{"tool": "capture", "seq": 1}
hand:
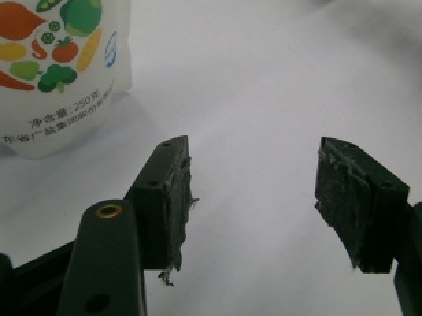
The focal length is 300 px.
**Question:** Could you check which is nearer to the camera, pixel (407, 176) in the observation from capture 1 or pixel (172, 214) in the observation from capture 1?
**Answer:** pixel (172, 214) in the observation from capture 1

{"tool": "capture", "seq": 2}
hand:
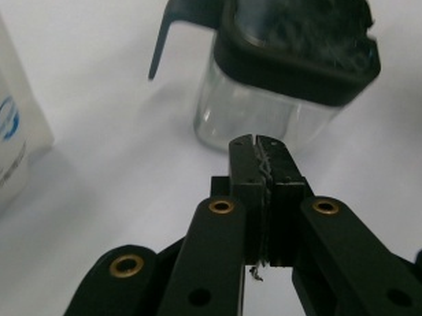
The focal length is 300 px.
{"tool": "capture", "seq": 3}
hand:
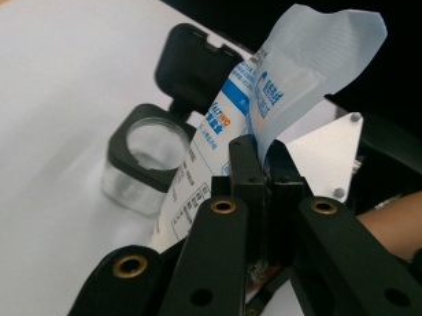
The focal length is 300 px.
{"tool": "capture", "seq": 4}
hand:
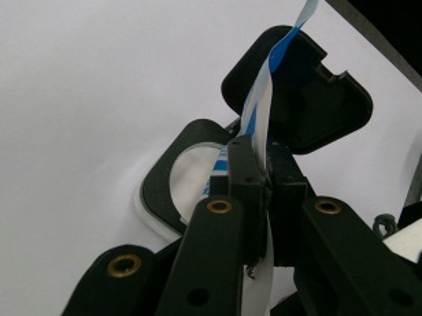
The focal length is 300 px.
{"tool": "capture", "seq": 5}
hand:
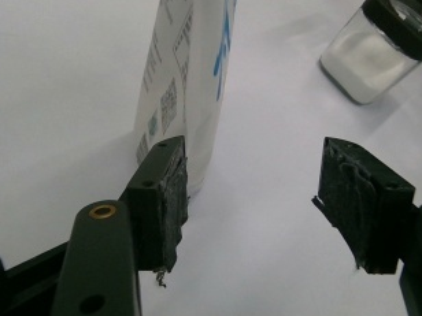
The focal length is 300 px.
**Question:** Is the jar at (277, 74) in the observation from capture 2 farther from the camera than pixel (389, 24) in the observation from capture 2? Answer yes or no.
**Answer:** no

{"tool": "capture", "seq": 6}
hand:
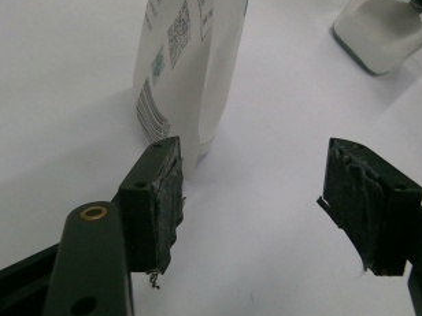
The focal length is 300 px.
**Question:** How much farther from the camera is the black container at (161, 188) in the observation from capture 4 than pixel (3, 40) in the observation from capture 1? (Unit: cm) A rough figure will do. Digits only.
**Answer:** 7

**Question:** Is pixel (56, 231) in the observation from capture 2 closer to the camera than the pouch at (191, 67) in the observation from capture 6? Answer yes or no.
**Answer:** no

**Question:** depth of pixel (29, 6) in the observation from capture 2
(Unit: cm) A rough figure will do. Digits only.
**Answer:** 22

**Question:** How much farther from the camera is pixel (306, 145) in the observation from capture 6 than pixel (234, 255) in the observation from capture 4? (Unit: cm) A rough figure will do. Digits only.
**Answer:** 14

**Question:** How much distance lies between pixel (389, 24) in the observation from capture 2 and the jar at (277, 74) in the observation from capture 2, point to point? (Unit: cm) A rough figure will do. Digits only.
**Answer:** 26

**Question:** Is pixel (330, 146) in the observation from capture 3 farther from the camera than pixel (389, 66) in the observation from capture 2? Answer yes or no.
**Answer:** no

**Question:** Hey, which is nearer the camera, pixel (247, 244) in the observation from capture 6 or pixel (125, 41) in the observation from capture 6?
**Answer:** pixel (247, 244) in the observation from capture 6

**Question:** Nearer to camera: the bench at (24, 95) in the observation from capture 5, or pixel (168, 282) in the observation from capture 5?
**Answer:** pixel (168, 282) in the observation from capture 5

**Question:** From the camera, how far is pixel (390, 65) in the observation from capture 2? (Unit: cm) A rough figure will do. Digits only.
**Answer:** 27

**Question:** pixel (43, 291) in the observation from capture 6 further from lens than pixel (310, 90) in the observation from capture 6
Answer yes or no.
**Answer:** no

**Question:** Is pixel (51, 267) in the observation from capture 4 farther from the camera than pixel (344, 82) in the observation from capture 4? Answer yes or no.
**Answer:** yes

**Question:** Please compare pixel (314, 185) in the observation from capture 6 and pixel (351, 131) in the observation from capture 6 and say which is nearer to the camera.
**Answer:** pixel (314, 185) in the observation from capture 6

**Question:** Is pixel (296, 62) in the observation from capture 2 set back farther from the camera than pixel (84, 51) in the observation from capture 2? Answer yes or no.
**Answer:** no

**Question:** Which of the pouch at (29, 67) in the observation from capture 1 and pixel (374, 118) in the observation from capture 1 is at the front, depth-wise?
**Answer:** pouch at (29, 67) in the observation from capture 1

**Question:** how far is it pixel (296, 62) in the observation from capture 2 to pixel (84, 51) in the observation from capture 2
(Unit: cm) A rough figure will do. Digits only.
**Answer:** 16

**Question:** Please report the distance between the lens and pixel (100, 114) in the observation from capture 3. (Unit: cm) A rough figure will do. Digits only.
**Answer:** 36

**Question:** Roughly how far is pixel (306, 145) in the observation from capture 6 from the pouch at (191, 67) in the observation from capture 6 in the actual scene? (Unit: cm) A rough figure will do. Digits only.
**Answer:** 13

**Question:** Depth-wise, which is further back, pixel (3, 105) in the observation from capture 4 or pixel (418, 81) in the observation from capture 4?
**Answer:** pixel (418, 81) in the observation from capture 4

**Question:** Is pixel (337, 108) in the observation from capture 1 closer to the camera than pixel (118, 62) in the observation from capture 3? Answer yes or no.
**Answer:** yes

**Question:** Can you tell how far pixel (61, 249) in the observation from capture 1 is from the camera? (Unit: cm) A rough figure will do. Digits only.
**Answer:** 7

